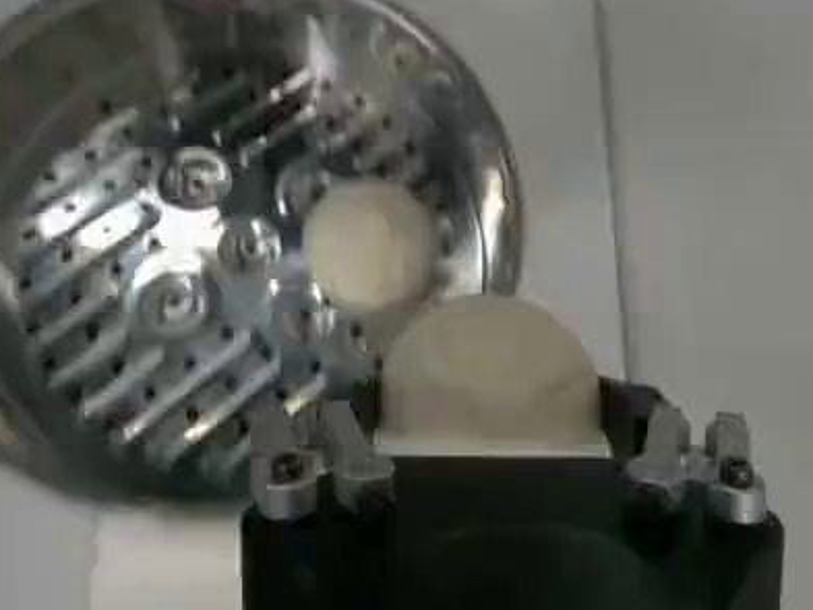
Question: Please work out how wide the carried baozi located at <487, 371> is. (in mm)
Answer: about 61 mm

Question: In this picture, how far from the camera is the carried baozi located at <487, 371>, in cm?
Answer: about 19.5 cm

